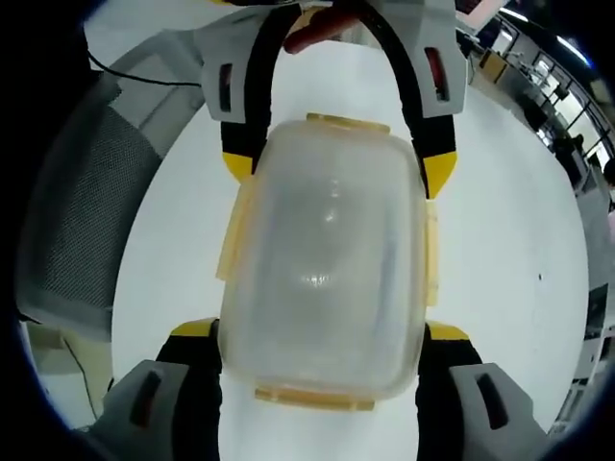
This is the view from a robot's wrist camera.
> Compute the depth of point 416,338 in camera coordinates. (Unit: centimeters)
8.9
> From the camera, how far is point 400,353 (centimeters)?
8.7
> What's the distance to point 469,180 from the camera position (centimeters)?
20.8
